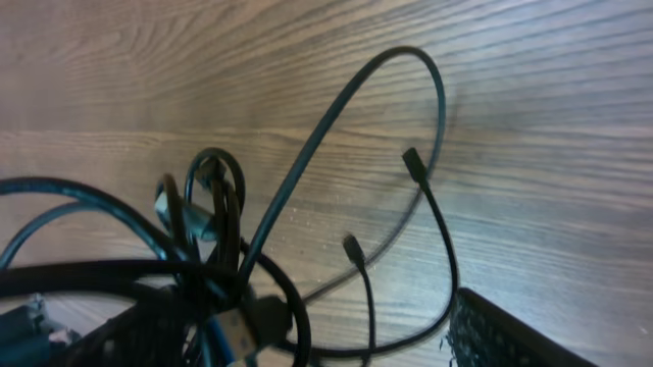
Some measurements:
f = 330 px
(1) Looking at this photo, is the spot at (240, 50) farther from the camera than the spot at (414, 68)?
a. No
b. Yes
Solution: b
(2) The spot at (545, 133) and the spot at (323, 203): how much farther off is the second one?
a. 0.10 m
b. 0.16 m
Solution: a
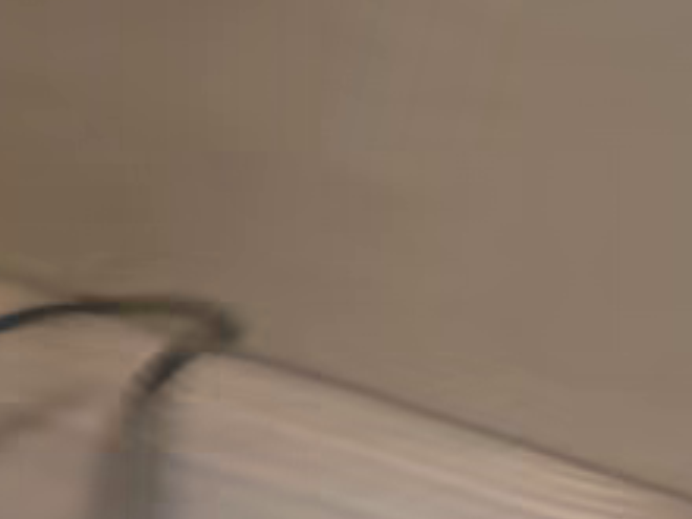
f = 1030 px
(3) Looking at this photo, is the spot at (495, 514) farther from the camera than the spot at (668, 287)?
a. No
b. Yes
Solution: b
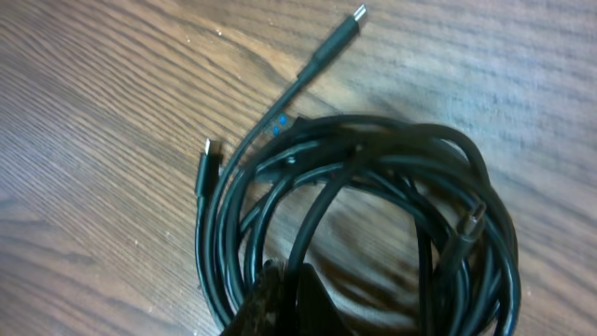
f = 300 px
(4) Looking at this photo, is the spot at (244, 105) farther from the camera than the spot at (326, 160)?
a. No
b. Yes
Solution: b
